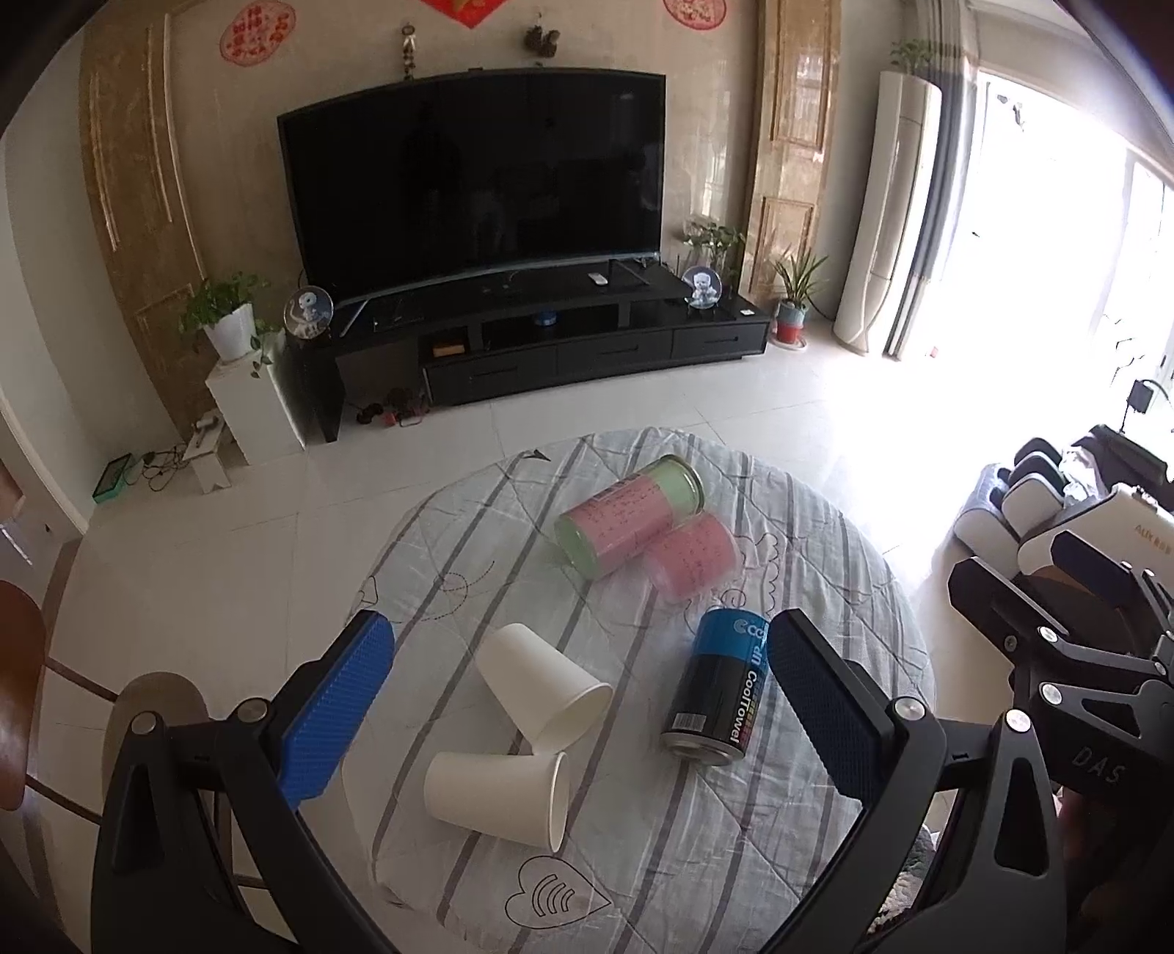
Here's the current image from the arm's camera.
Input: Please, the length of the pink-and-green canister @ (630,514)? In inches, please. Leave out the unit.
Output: 5.7
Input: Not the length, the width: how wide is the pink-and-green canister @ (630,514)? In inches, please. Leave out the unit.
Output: 2.4
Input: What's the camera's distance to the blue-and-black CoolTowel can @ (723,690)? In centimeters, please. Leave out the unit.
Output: 28.1
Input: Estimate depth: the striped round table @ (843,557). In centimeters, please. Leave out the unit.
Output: 42.0
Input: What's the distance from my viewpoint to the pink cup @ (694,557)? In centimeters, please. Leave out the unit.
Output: 36.9
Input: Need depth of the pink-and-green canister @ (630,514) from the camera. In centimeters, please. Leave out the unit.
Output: 39.2
